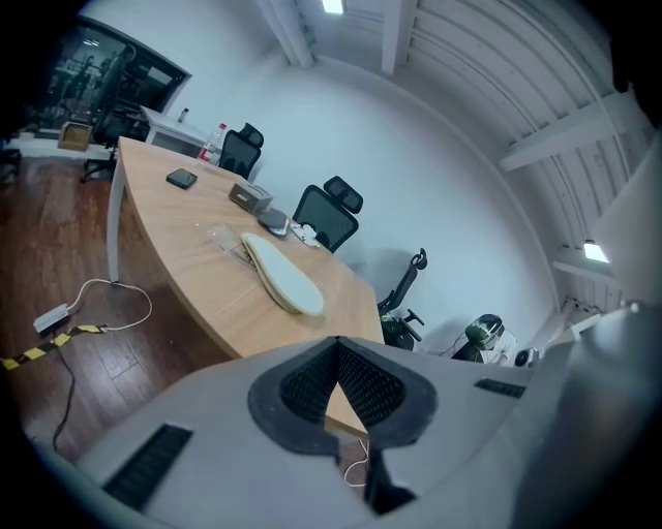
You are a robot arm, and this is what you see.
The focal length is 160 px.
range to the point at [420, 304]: 169 centimetres
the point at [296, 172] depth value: 163 centimetres
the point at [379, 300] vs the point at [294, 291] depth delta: 144 centimetres
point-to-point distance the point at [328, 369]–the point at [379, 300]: 178 centimetres
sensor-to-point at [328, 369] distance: 9 centimetres
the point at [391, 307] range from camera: 138 centimetres
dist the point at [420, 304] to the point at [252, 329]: 192 centimetres
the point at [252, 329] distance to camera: 21 centimetres
